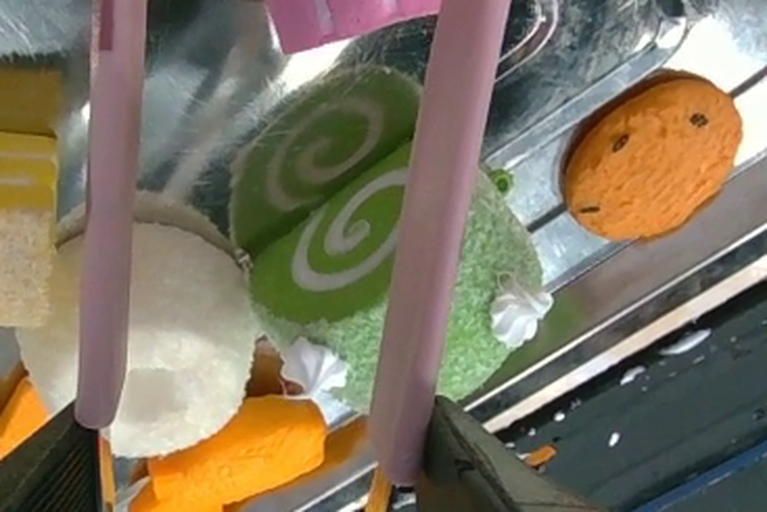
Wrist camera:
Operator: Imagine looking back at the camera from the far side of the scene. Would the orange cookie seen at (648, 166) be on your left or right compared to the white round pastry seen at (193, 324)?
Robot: left
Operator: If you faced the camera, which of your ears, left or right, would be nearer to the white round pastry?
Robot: right
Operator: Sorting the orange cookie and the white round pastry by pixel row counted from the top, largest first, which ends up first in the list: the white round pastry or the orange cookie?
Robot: the white round pastry
